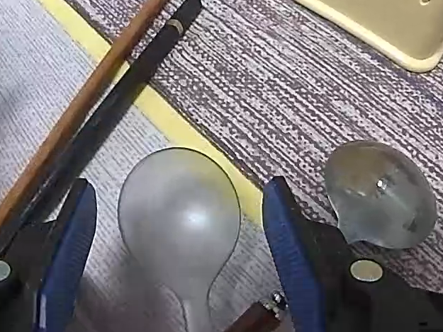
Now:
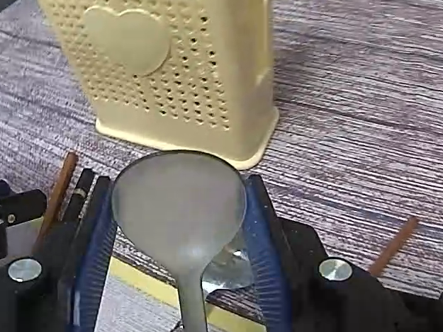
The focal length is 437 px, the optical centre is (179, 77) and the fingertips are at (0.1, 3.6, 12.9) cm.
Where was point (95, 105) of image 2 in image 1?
out of view
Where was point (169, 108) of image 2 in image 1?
out of view
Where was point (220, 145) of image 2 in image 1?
[399, 24]
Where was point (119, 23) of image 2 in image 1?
out of view
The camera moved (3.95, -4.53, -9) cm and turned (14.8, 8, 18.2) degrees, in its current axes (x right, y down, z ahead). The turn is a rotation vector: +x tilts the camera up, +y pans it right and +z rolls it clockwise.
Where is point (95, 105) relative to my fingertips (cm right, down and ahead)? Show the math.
In image 1: out of view, so can't triangulate
Depth ~ 31.7 cm
Right of the camera = (x - centre x) * depth / focal length = (95 - 179) * 31.7 / 437 = -6.1 cm
Down from the camera = (y - centre y) * depth / focal length = (105 - 77) * 31.7 / 437 = 2.0 cm
From the fingertips = (right, down, depth) - fingertips = (-6.1, 2.0, 31.7) - (0.1, 3.6, 12.9) = (-6.2, -1.6, 18.8) cm
Would closing now pinch that exact spot? no
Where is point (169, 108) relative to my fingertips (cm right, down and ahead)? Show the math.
In image 1: out of view, so can't triangulate
Depth ~ 27.5 cm
Right of the camera = (x - centre x) * depth / focal length = (169 - 179) * 27.5 / 437 = -0.6 cm
Down from the camera = (y - centre y) * depth / focal length = (108 - 77) * 27.5 / 437 = 2.0 cm
From the fingertips = (right, down, depth) - fingertips = (-0.6, 2.0, 27.5) - (0.1, 3.6, 12.9) = (-0.7, -1.6, 14.6) cm
Would closing now pinch that exact spot? no
